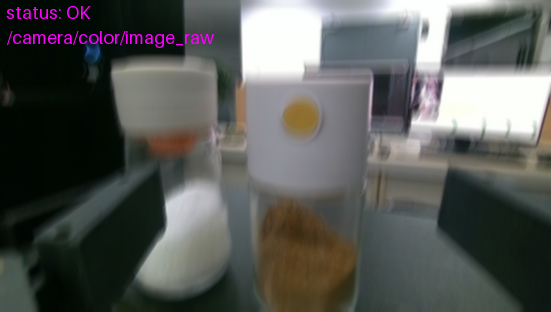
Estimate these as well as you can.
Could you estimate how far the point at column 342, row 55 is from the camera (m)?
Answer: 3.353 metres.
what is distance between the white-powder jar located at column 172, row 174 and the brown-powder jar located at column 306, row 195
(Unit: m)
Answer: 0.083 metres.
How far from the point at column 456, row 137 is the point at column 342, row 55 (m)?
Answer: 2.132 metres.
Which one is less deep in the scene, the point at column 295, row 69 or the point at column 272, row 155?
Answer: The point at column 272, row 155.
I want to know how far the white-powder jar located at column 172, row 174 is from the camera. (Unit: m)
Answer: 0.164 metres.
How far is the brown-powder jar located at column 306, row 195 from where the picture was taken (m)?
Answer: 0.126 metres.
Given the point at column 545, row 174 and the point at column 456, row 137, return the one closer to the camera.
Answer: The point at column 545, row 174.
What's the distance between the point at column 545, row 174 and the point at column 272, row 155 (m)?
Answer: 1.480 metres.
